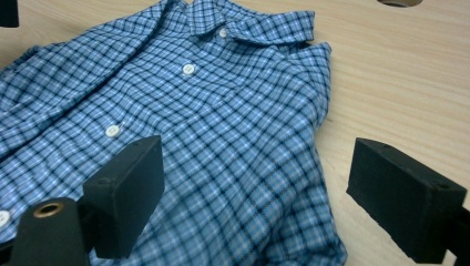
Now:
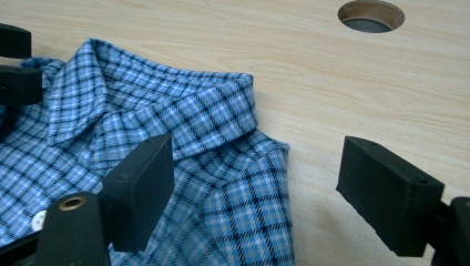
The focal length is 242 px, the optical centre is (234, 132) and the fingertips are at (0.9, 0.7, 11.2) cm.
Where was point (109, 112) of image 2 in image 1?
[228, 20]
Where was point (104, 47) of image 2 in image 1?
out of view
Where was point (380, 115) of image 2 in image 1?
[392, 47]
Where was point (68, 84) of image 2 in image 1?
[196, 11]
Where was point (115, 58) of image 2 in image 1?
[221, 3]
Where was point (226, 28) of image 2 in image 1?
out of view
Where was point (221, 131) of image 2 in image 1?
[294, 35]
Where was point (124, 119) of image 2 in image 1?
[238, 25]
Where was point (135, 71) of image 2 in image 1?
[235, 11]
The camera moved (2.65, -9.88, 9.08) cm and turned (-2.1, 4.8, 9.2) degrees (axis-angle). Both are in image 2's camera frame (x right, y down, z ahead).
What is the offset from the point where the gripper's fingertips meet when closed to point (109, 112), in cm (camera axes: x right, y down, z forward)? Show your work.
Match in image 1: (228, 20)
Lens distortion: small
Without the rotation = (228, 20) rotated by (2.1, -4.8, -9.2) degrees = (188, 12)
Disparity in y = 12 − 112 = -100 px
Pixels from centre = 12 − 132 = -120 px
Depth = (focal length × move down − pixels from centre × move ahead) / disparity = (242 × (-9.88) − (-120) × 9.08) / (-100) = (-2390.96 − (-1089.6)) / (-100) = -1301.36 / (-100) = 13.0 cm
Right of the camera = (x − centre x) × depth / focal length = (109 − 234) × 13.0 / 242 = -6.7 cm
Down from the camera = (y − centre y) × depth / focal length = (112 − 132) × 13.0 / 242 = -1.1 cm
Offset = (right, down, depth) − fingertips = (-6.7, -1.1, 13.0) − (0.9, 0.7, 11.2) = (-7.6, -1.8, 1.8) cm
Between the fingers? no
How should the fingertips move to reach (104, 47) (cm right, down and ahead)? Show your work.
Match in image 1: out of view, so can't triangulate
Estimated depth ≈ 18.0 cm
Right of the camera ≈ -9.8 cm
Down from the camera ≈ -6.4 cm
Offset = (right, down, depth) − fingertips = (-9.8, -6.4, 18.0) − (0.9, 0.7, 11.2) = (-10.7, -7.1, 6.8) cm
Between the fingers? no
